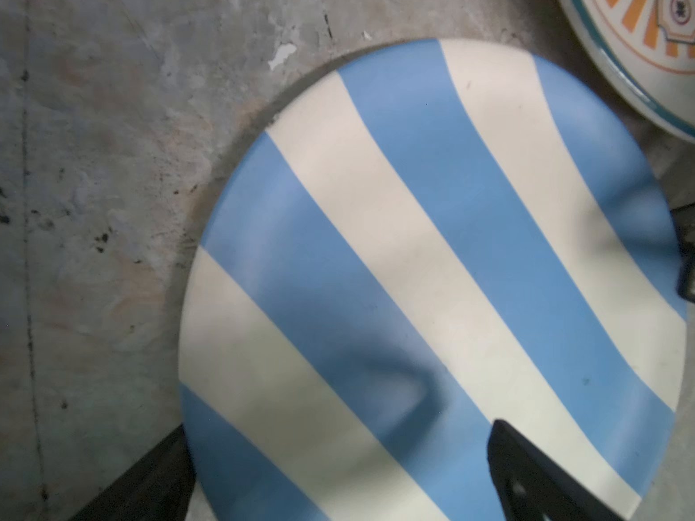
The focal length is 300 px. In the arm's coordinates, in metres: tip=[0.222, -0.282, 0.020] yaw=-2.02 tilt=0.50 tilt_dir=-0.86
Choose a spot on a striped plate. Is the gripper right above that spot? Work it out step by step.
Striped plate: pixel (425, 286)
Spot straight below the gripper: (337, 422)
Error right in the image ≈ 0.033 m
Error up in the image ≈ 0.042 m
Image right, in the arm's axes = (cos(yaw), sin(yaw)) = (cos(-2.02), sin(-2.02)) = (-0.434, -0.901)
Image up, in the arm's axes = (-sin(yaw), cos(yaw)) = (0.901, -0.434)
Move = error right * image right + error up * image up = 0.033 * (-0.434, -0.901) + 0.042 * (0.901, -0.434) = (0.024, -0.048) m
Goal = tip + move = (0.222, -0.282) + (0.024, -0.048) = (0.246, -0.330) m
Distance to move = sqrt(0.024^2 + (-0.048)^2) = 0.054 m
Lined up (within 0.02 m)? 0.054 >= 0.02, so no
